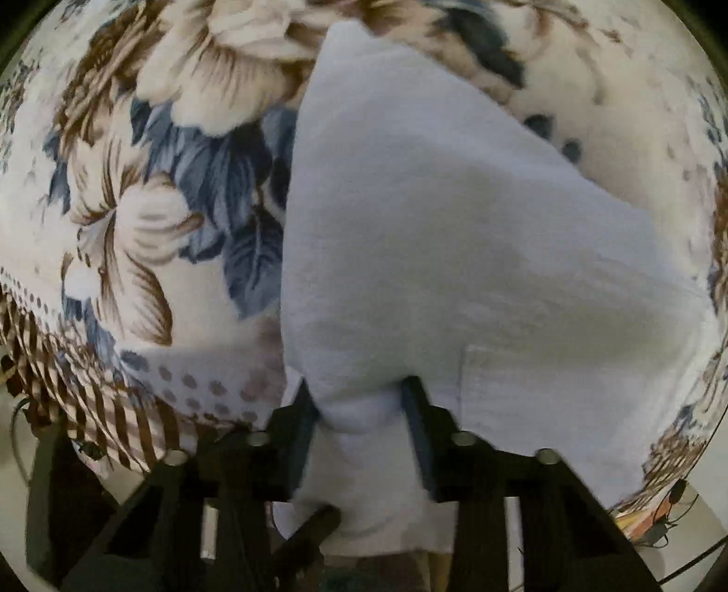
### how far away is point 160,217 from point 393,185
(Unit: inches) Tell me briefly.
The 3D distance between point 393,185 and point 160,217 comes to 5 inches.

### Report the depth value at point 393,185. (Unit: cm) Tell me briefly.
In this image, the depth of point 393,185 is roughly 12 centimetres.

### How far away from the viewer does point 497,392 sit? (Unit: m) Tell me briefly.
Point 497,392 sits 0.15 metres from the camera.

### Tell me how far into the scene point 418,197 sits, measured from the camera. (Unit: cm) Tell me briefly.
The estimated depth of point 418,197 from the camera is 13 centimetres.

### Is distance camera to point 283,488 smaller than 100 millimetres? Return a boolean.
True

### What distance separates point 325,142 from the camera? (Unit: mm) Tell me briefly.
The distance between the lens and point 325,142 is 120 millimetres.

